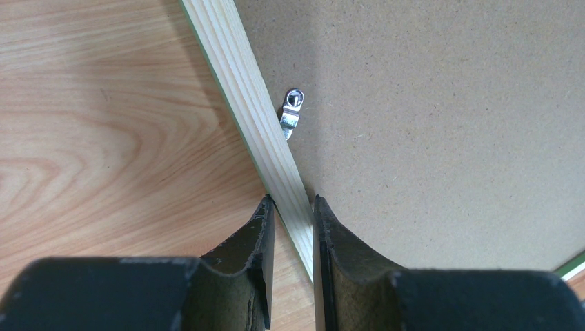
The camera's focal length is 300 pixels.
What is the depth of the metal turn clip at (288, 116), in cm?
13.5
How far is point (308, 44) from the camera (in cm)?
12.3
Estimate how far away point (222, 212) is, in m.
0.149
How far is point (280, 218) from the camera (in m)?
0.164
